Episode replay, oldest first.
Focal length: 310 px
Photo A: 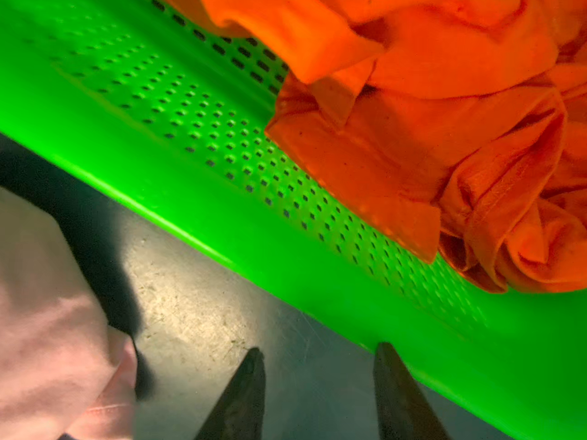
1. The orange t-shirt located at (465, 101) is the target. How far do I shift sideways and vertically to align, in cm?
Approximately 7.0 cm right and 6.1 cm up.
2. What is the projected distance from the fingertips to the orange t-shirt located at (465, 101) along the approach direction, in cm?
7.5 cm.
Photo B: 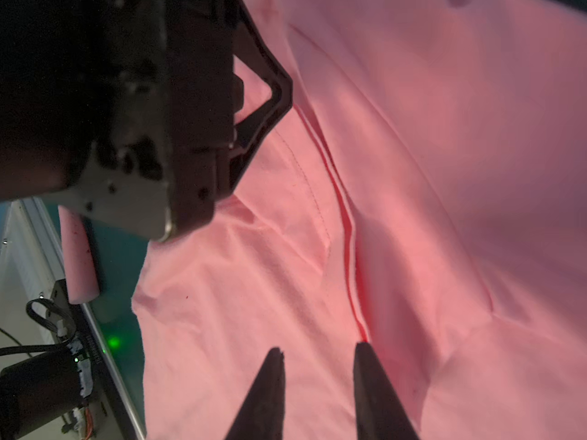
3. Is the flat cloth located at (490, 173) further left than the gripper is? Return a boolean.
False
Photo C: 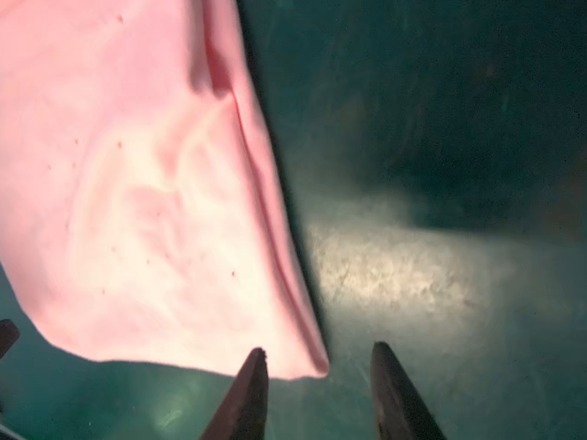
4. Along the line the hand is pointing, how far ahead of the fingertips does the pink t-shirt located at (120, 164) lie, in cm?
Approximately 7.2 cm.
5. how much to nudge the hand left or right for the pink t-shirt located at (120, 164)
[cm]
Should be 8.6 cm left.
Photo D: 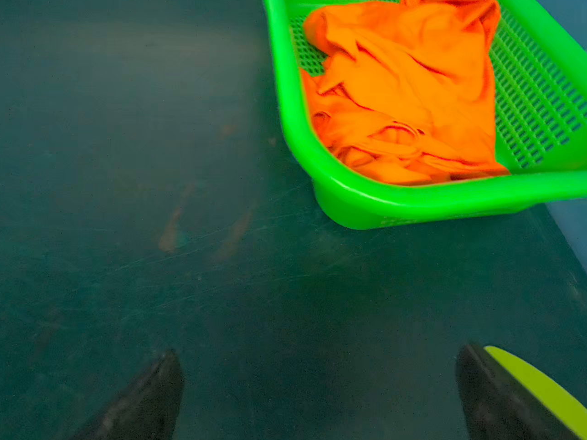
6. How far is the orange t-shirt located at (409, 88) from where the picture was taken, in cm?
Depth: 29.2 cm.
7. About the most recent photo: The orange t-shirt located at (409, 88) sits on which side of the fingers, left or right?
The answer is right.
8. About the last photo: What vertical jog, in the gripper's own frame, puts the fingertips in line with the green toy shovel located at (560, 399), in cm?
About 11.9 cm down.
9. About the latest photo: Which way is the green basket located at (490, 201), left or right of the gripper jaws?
Right.
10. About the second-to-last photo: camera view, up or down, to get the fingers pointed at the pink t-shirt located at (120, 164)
That's a move up.
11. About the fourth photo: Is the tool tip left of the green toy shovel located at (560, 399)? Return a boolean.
True
